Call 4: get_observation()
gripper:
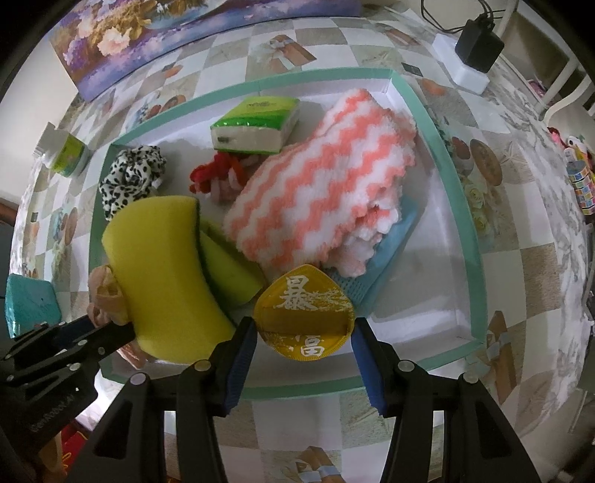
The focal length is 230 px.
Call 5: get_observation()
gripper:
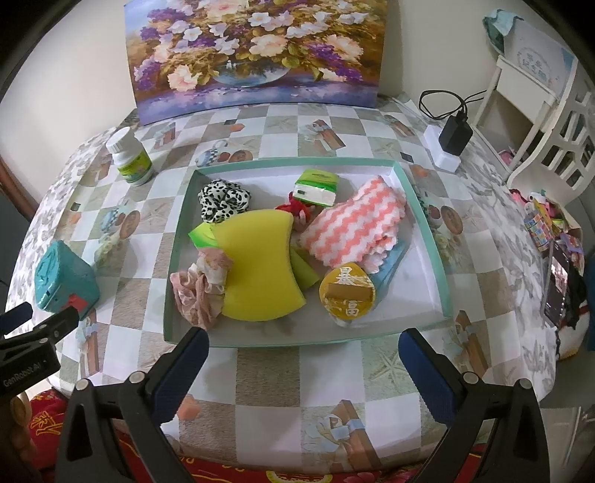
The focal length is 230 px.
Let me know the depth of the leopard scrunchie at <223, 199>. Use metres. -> 0.24 metres
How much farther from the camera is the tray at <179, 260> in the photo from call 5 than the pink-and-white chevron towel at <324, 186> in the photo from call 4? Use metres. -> 0.13 metres
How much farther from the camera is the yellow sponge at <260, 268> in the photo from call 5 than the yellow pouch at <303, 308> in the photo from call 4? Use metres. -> 0.08 metres
